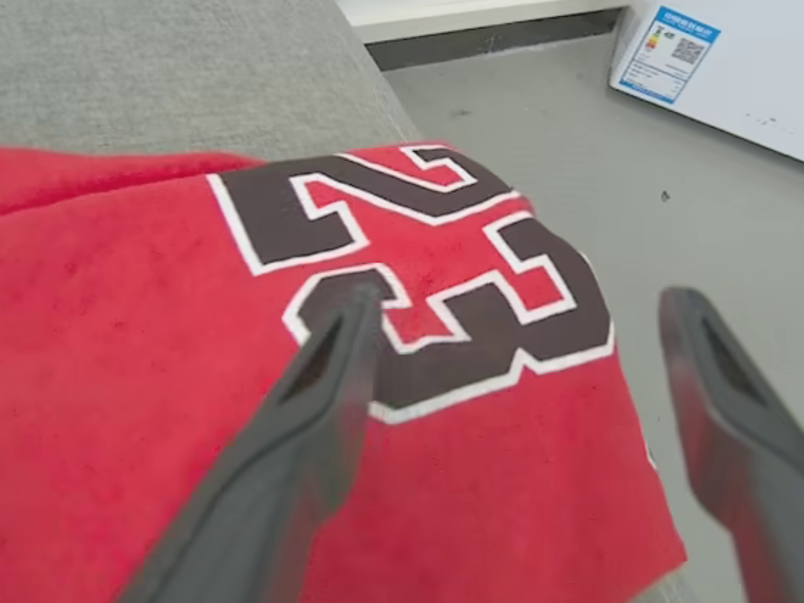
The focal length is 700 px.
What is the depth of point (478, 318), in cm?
15.9
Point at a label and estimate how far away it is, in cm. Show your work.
Position in the image: (679, 39)
Edge pixels: (646, 96), (690, 19)
Size in the image = sqrt((690 - 646)^2 + (96 - 19)^2) = 89 px
Actual size ≈ 9.8 cm
Distance = focal length * actual size / size in the image = 700 * 9.8 / 89 = 77.1 cm
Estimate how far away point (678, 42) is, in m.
0.750
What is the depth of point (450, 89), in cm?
77.9
